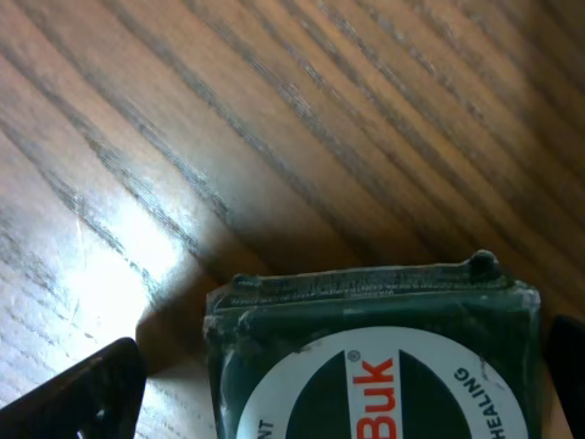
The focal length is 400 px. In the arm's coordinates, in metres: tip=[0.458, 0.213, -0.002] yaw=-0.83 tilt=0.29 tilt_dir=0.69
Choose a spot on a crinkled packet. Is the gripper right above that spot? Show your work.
Crinkled packet: at (386, 353)
Where the gripper would land: (331, 362)
Offset right in the picture ~ 0.010 m
Offset up in the picture ~ 0.012 m
Picture right, in the arm's axes = (cos(yaw), sin(yaw)) = (cos(-0.83), sin(-0.83)) = (0.675, -0.738)
Picture up, in the arm's axes = (-sin(yaw), cos(yaw)) = (0.738, 0.675)
Move = offset right * picture right + offset up * picture up = 0.010 * (0.675, -0.738) + 0.012 * (0.738, 0.675) = (0.016, 0.001) m
Goal = tip + move = (0.458, 0.213) + (0.016, 0.001) = (0.474, 0.214) m
Distance to move = sqrt(0.016**2 + 0.001**2) = 0.016 m
Lined up (within 0.02 m)? 0.016 < 0.02, so yes
